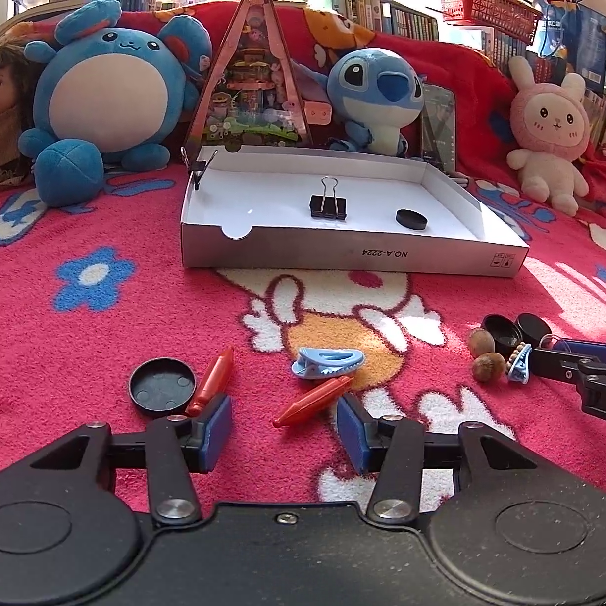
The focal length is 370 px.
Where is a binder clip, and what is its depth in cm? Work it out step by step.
Position in the image: (327, 201)
Endpoints: (310, 198), (345, 198)
Size in the image = 345 - 310 = 35 px
Physical size: about 3.4 cm
Depth = focal length * physical size / size in the image = 370 * 3.4 / 35 = 35.9 cm
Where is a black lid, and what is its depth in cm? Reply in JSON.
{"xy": [163, 386], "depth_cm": 16.8}
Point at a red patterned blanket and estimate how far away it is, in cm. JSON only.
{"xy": [17, 347], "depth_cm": 17.7}
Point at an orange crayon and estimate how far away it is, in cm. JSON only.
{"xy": [314, 401], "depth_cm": 16.4}
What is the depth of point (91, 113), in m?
0.337
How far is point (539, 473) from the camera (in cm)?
6.1
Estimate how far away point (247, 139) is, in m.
0.455
